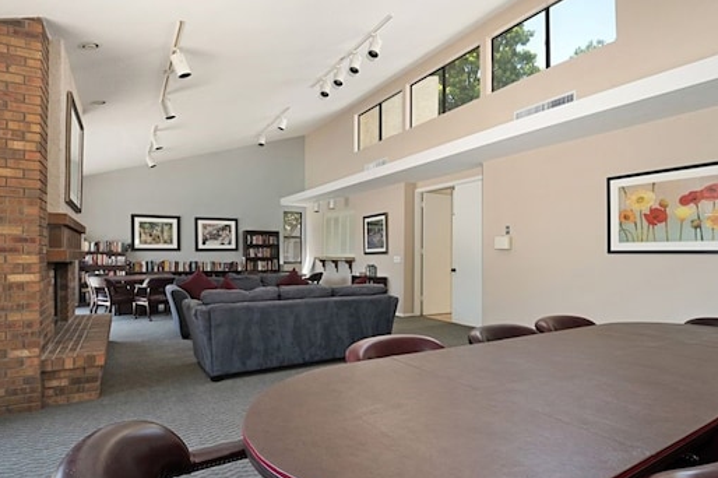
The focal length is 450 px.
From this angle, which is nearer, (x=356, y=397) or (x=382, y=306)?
(x=356, y=397)

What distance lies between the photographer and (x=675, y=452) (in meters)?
0.97

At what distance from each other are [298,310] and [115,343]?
9.44ft

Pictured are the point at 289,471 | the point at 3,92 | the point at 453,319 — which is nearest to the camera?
the point at 289,471

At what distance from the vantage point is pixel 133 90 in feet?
17.2

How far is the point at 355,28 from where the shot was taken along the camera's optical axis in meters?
5.17

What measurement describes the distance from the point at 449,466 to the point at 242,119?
7827 mm

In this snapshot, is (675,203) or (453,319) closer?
(675,203)

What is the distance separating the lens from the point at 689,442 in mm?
1005

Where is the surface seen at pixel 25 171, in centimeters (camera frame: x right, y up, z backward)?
(-236, 47, -324)

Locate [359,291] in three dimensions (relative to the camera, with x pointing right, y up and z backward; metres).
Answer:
(0.01, -0.60, -5.01)

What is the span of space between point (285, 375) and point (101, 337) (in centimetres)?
170

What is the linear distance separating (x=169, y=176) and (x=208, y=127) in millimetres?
2976

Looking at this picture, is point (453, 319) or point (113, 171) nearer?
point (453, 319)

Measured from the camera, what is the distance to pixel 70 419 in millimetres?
3094

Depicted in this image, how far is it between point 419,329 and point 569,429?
18.7ft

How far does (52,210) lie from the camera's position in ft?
12.6

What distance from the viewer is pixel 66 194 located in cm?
436

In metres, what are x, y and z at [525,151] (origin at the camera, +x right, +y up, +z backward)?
(2.13, 1.11, -5.65)

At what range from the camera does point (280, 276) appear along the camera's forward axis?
26.6ft

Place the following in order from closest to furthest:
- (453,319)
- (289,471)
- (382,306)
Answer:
(289,471) < (382,306) < (453,319)

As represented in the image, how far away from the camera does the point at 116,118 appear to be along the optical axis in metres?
6.23

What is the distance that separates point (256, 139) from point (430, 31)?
5280 millimetres
